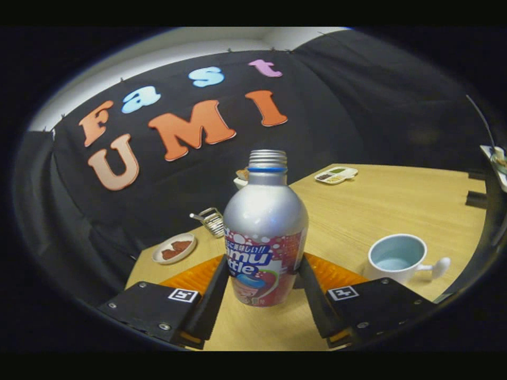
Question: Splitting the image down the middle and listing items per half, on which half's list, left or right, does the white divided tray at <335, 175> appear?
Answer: Right.

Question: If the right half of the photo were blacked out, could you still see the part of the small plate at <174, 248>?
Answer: Yes.

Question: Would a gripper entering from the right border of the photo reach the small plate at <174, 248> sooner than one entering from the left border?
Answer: No.

